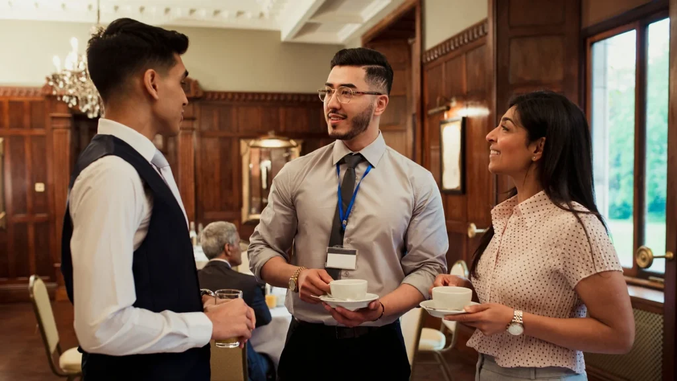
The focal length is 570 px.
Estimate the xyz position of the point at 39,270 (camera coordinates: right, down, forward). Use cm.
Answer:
(-442, 118, 838)

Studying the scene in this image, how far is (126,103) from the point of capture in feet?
4.51

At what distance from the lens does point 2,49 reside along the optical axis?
8227mm

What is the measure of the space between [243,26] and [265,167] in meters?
2.26

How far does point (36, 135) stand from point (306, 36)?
14.2ft

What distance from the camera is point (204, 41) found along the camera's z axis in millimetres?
8906

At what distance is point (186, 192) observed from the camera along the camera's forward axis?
29.1ft

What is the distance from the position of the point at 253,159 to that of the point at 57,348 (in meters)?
5.11

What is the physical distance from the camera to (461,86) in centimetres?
552

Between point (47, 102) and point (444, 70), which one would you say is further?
point (47, 102)

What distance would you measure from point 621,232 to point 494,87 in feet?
4.99

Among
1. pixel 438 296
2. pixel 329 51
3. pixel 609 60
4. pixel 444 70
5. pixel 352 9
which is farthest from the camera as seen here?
pixel 329 51

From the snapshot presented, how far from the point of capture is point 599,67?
4516mm

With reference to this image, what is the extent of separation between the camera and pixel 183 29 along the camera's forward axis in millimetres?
8828

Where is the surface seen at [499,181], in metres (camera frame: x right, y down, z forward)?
(1.36, -0.08, 4.79)

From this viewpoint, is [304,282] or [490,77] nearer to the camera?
[304,282]

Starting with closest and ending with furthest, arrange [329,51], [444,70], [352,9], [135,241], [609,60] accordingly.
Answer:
[135,241] → [609,60] → [444,70] → [352,9] → [329,51]

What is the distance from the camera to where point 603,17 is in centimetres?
430

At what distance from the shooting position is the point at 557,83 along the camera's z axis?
4586 millimetres

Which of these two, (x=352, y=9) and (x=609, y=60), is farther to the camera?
(x=352, y=9)

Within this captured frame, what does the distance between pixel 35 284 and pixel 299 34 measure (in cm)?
635

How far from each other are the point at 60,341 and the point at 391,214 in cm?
555

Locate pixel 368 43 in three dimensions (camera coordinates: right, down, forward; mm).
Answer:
(427, -2079, 8039)
